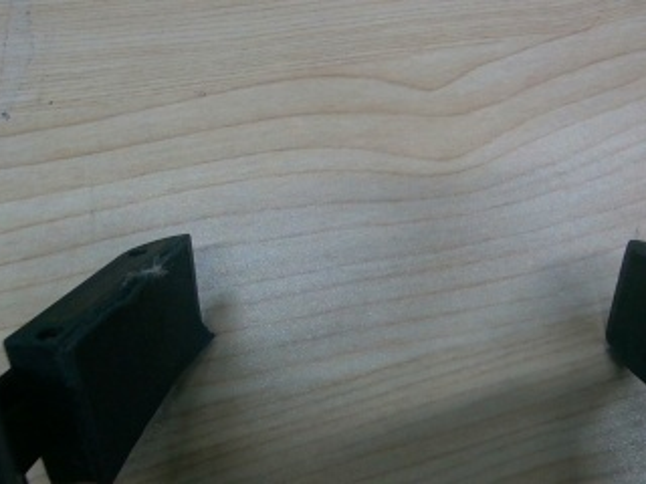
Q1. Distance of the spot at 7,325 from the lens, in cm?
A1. 10.4 cm

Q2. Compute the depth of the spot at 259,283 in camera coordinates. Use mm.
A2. 104 mm

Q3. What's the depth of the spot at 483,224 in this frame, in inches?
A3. 4.2 in

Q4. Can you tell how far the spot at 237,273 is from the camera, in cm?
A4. 10.6 cm

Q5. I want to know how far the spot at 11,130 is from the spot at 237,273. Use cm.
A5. 8.0 cm

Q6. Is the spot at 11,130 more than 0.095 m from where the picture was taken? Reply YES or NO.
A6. YES

